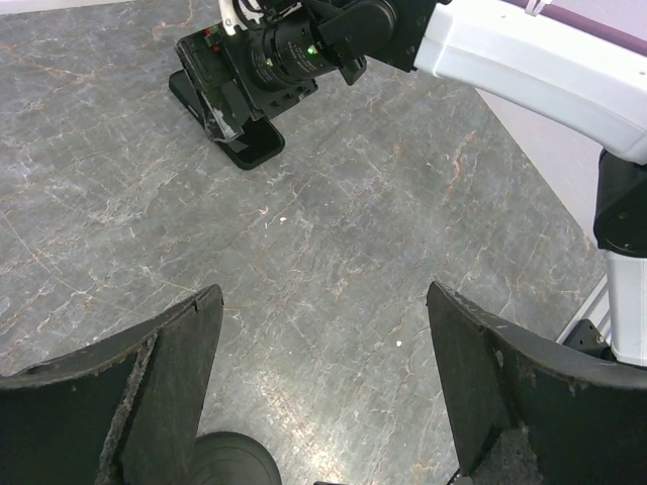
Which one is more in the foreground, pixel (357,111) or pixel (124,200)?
pixel (124,200)
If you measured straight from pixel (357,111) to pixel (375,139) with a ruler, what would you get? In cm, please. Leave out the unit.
5.2
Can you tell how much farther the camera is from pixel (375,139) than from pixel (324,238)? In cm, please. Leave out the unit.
9.8
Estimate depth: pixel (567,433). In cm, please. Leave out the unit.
6.3
